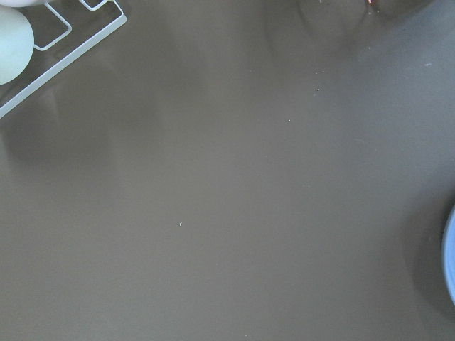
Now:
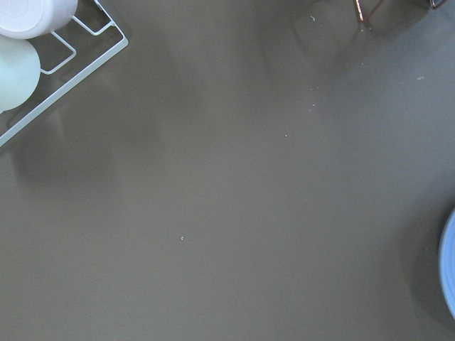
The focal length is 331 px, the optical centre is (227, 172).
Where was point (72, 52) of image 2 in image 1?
[67, 28]
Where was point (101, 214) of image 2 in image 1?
[96, 198]
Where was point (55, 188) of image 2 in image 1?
[48, 170]
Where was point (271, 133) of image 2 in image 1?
[274, 117]
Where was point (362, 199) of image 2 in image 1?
[366, 187]
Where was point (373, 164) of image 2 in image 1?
[378, 151]
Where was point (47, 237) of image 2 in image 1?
[40, 221]
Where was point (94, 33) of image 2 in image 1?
[91, 8]
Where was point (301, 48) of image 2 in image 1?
[307, 30]
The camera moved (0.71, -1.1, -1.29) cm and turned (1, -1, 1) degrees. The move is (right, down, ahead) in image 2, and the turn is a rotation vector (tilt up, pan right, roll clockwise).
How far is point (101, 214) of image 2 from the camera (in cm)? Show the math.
Match in image 1: (96, 198)
Lens distortion: small
Without the rotation = (96, 198) rotated by (-1, 1, -1) degrees = (103, 206)
Shift in y = 206 − 214 = -8 px, too small to triangulate
Estimated depth ≈ 39.1 cm
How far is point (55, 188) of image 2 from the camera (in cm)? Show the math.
Match in image 1: (48, 170)
Lens distortion: small
Without the rotation = (48, 170) rotated by (-1, 1, -1) degrees = (55, 179)
Shift in y = 179 − 188 = -9 px, too small to triangulate
Estimated depth ≈ 39.3 cm
